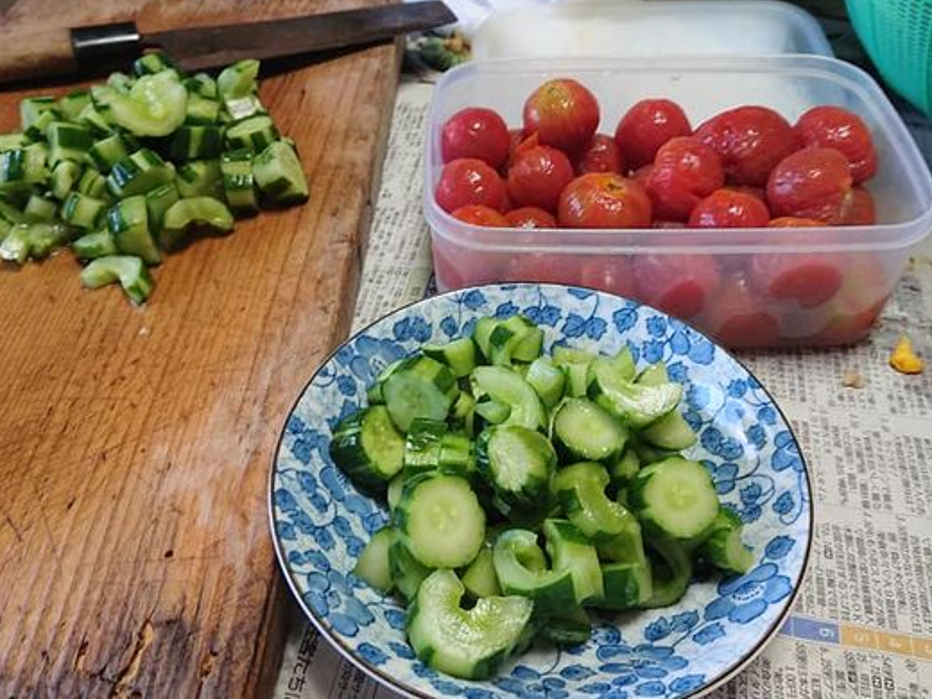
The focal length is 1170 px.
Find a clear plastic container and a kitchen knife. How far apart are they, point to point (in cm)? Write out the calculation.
Clear plastic container: at (703, 260), depth ≈ 43.2 cm
Kitchen knife: at (129, 43), depth ≈ 57.6 cm
Difference in the image plane ≈ 27.8 cm
Depth difference = 57.6 − 43.2 = 14.4 cm
Distance = √(difference in the image plane² + depth difference²) = √(27.8² + 14.4²) = 31.3 cm
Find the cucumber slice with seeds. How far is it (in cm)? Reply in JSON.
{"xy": [466, 628], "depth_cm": 32.9}
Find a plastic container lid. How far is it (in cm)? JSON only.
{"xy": [649, 31], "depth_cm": 60.1}
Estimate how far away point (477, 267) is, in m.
0.445
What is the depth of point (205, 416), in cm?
42.2
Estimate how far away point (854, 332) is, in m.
0.456
